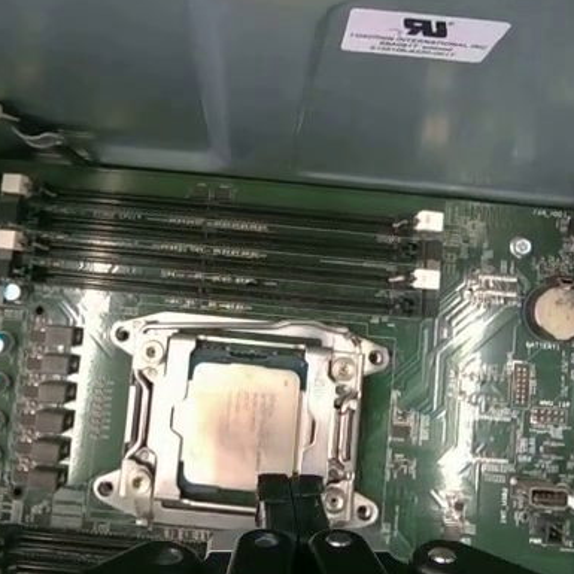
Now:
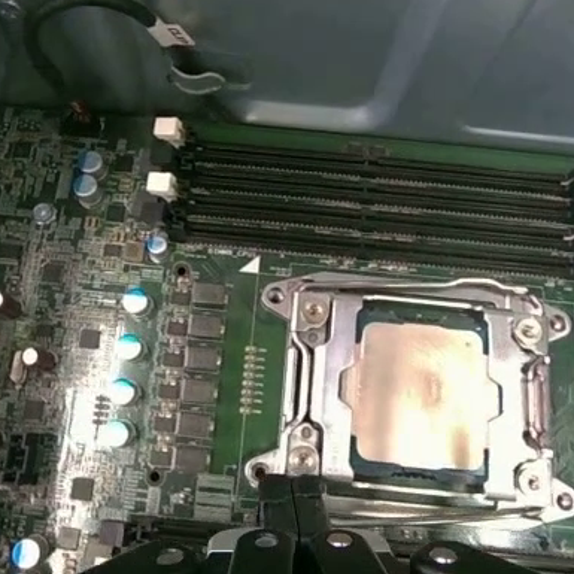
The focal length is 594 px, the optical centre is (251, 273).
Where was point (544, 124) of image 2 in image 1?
[374, 172]
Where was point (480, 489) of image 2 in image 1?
hidden
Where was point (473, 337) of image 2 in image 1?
[291, 376]
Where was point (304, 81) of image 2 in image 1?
[141, 137]
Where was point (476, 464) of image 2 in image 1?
hidden
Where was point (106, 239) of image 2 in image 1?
out of view
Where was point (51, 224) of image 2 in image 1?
out of view
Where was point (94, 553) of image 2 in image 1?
out of view
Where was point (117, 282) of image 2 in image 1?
out of view
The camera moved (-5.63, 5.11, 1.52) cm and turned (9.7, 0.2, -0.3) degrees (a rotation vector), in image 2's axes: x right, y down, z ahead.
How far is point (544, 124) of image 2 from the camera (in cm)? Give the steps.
Same point in image 1: (374, 172)
Lens distortion: small
With the camera's turn undone = (374, 172) rotated by (-9.7, -0.2, 0.3) degrees = (370, 274)
Parallax in x = 370 - 544 = -174 px
Pixels from centre = 370 - 251 = 119 px
Depth = (focal length * move right - pixels from centre * move ahead) / parallax = (594 * (-5.63) - 119 * 1.52) / (-174) = (-3344.22 - 180.88) / (-174) = -3525.1 / (-174) = 20.3 cm
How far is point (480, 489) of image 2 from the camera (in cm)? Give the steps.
Same point in image 1: hidden, so can't triangulate
Depth: about 17.6 cm
